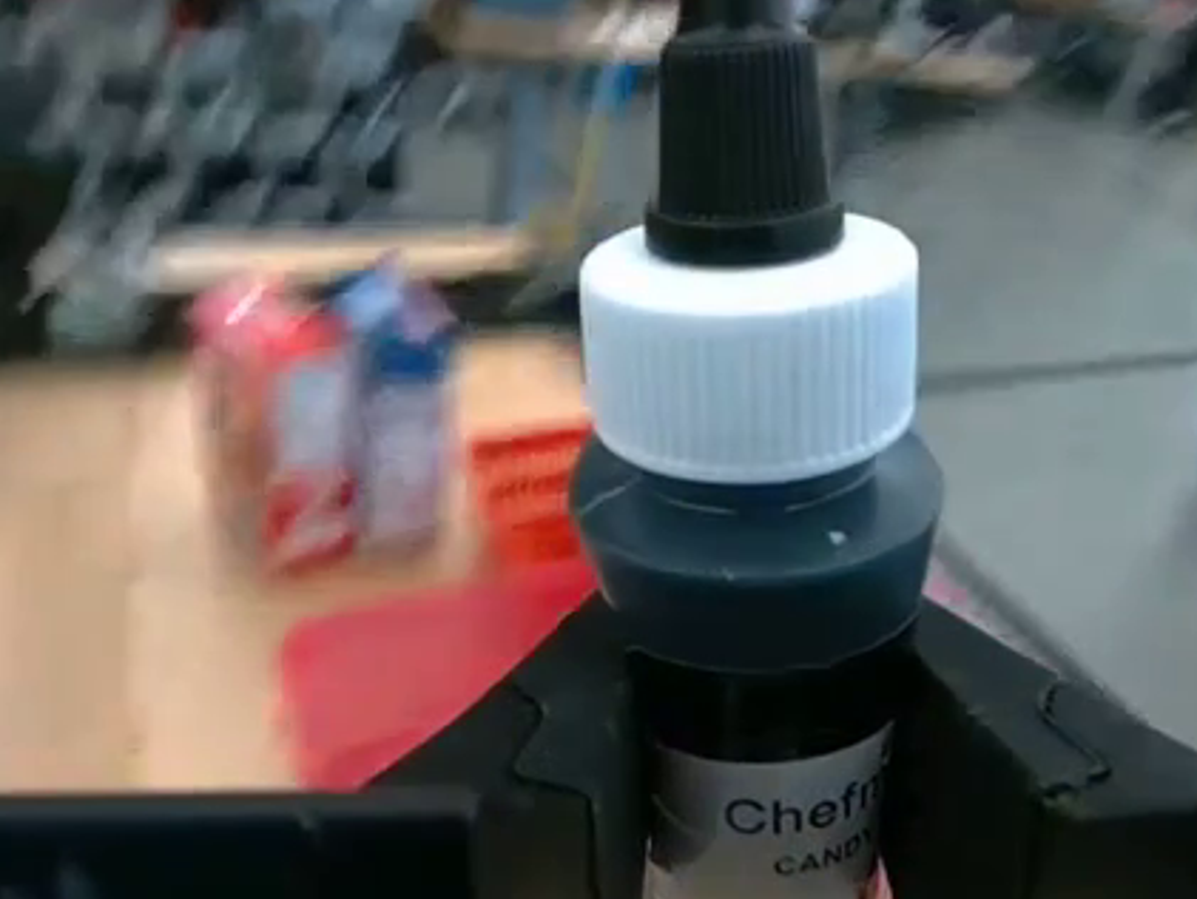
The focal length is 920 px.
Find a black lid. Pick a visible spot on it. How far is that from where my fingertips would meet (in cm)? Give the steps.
Where the fingertips would meet: pixel (741, 603), depth ≈ 10.9 cm
Black lid: pixel (746, 211), depth ≈ 7.0 cm
Ahead = object depth - fingertip depth = 7.0 - 10.9 = -3.9 cm
Right of the fingertips ≈ -0.3 cm
Down from the fingertips ≈ -3.6 cm
Straight-line distance = √(ahead² + right² + down²) = √((-3.9)² + (-0.3)² + (-3.6)²) = 5.3 cm
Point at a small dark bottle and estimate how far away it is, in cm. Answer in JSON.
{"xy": [757, 473], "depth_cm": 7.1}
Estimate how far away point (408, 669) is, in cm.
36.8
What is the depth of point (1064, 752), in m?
0.063
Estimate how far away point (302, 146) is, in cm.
204.1
